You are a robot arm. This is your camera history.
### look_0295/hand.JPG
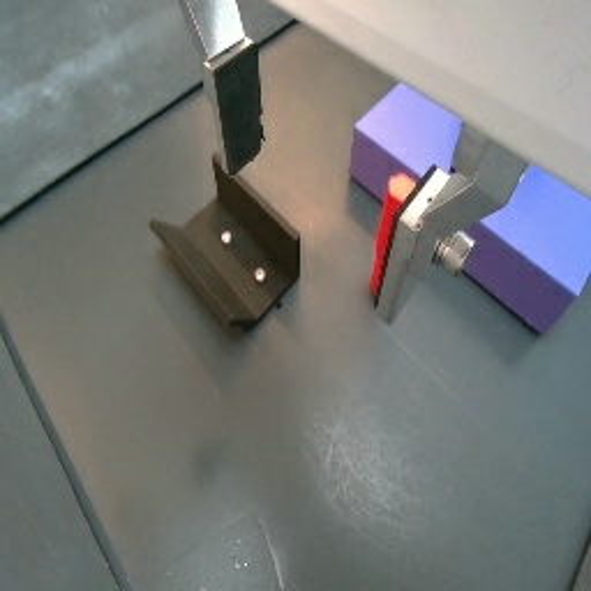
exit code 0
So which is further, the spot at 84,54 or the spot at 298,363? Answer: The spot at 84,54.
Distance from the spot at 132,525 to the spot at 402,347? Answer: 244 mm.
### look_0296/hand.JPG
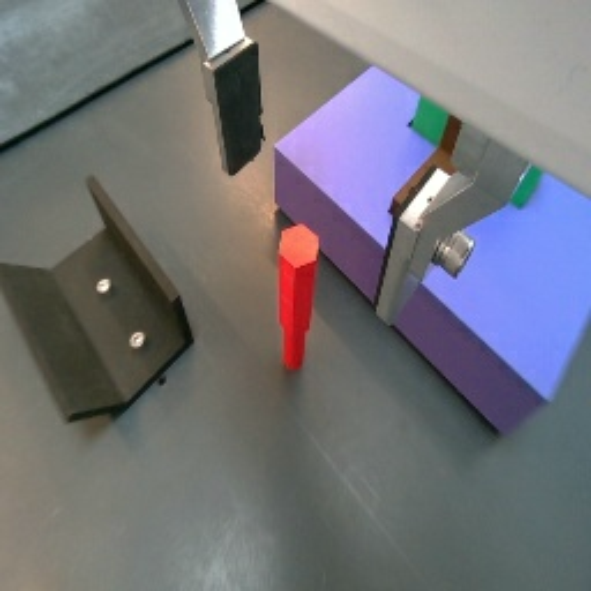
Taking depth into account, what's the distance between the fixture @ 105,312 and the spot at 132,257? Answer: 41 mm.
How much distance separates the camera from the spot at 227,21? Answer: 144 mm.
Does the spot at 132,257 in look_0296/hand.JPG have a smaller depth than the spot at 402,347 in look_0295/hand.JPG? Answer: Yes.
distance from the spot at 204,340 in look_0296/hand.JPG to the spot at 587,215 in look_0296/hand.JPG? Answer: 294 mm.
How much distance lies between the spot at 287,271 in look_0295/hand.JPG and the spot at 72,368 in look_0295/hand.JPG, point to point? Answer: 205 mm.
